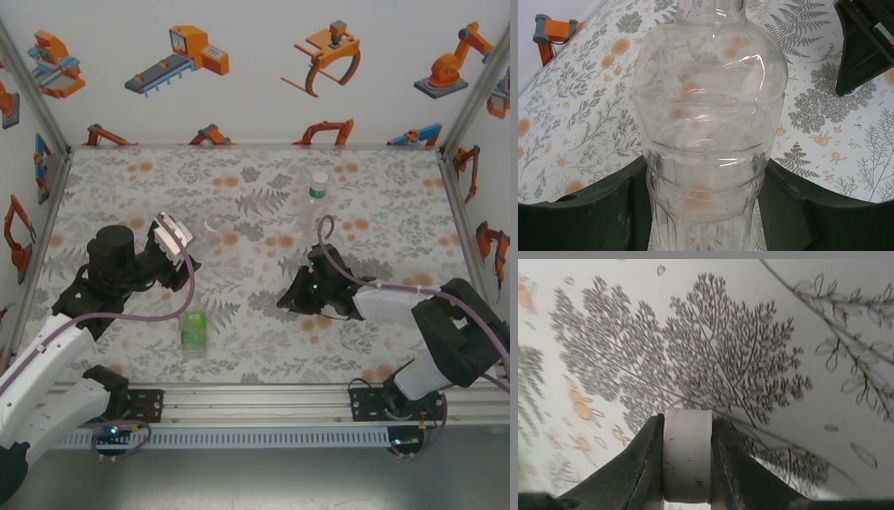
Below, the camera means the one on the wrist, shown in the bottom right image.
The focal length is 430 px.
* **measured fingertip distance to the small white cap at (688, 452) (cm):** 2.0
